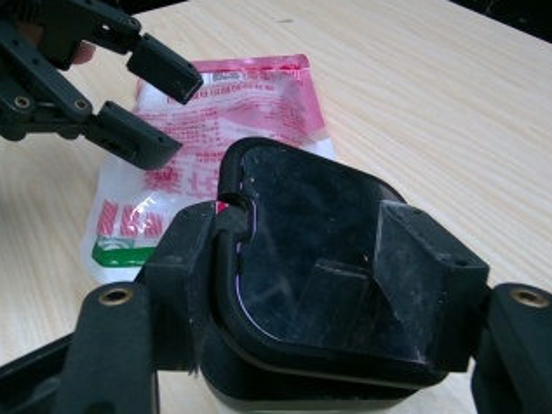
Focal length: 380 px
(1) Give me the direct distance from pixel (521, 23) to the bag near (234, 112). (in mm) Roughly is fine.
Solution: 1780 millimeters.
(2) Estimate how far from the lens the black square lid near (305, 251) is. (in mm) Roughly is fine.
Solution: 108 millimeters.
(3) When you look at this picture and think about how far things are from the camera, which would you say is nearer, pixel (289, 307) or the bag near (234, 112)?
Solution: Pixel (289, 307).
